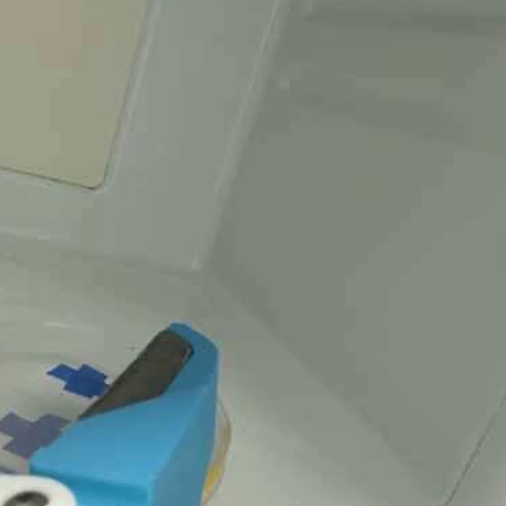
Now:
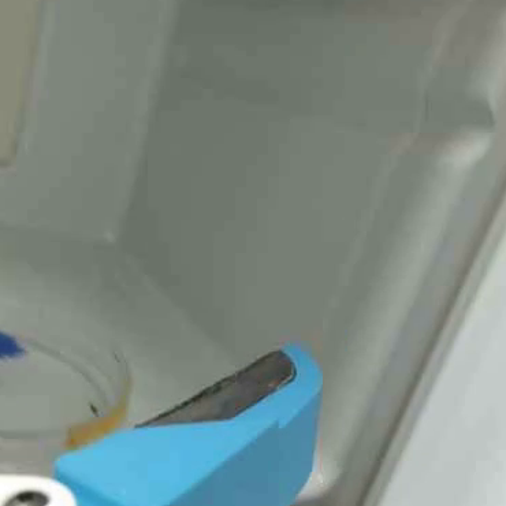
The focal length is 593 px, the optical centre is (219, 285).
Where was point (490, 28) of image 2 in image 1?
out of view
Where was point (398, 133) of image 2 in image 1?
out of view
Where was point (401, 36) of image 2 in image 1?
out of view
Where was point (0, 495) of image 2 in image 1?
on the gripper
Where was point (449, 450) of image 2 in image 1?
out of view
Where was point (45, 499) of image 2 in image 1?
on the gripper
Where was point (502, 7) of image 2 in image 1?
out of view
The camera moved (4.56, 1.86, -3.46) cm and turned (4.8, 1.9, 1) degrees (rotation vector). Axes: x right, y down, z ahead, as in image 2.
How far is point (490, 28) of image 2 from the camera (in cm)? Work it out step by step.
Match in image 1: out of view, so can't triangulate
Depth ≈ 19.4 cm
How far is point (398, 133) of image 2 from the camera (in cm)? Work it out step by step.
Match in image 1: out of view, so can't triangulate
Depth ≈ 22.6 cm
